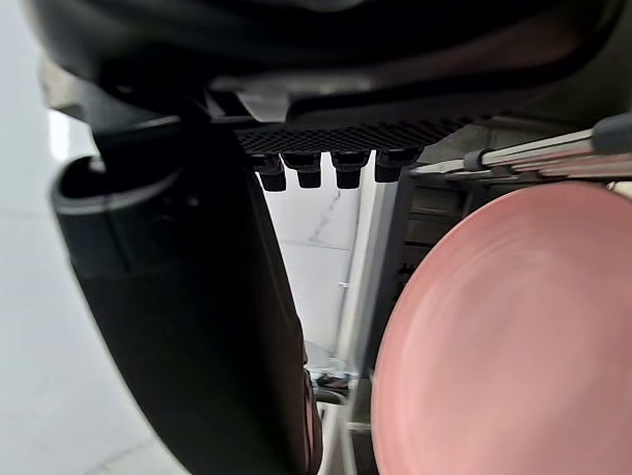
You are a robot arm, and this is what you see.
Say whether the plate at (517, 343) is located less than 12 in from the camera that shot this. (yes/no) Yes
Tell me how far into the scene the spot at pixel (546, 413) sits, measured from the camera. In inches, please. 5.4 in
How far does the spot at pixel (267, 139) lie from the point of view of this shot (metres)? 0.071 m
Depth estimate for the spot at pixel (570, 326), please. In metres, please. 0.141 m
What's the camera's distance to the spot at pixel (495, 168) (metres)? 0.190 m
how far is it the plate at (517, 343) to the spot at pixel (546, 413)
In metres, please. 0.036 m
